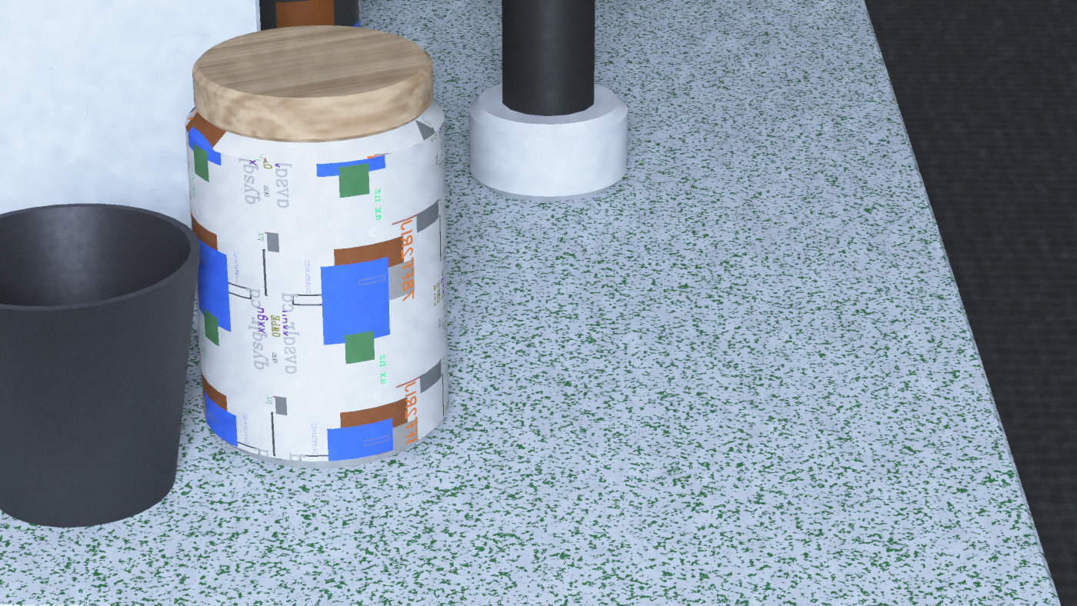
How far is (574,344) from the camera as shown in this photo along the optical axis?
880 mm

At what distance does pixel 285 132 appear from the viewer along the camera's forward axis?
29.10 inches

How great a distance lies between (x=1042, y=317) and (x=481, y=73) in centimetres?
137.1

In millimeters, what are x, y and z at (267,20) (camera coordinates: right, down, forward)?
(-122, -127, 1060)

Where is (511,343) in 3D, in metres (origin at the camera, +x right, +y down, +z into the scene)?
(-0.010, 0.015, 0.880)

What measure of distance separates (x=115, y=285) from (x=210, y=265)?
0.131 ft

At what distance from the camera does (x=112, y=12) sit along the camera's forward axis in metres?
0.911

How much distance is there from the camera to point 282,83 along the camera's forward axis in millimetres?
749

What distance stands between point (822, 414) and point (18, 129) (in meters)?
0.332

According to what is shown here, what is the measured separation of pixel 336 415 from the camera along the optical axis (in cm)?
77.6

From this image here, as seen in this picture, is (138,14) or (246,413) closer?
(246,413)

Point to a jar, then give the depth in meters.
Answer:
[319,244], 0.751 meters

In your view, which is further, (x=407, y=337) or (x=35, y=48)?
(x=35, y=48)

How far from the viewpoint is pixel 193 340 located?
0.883 metres

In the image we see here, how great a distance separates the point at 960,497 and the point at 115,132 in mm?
367

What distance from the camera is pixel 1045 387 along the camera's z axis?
7.439 feet

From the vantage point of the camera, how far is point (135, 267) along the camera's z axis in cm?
78.6

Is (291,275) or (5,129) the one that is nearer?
(291,275)
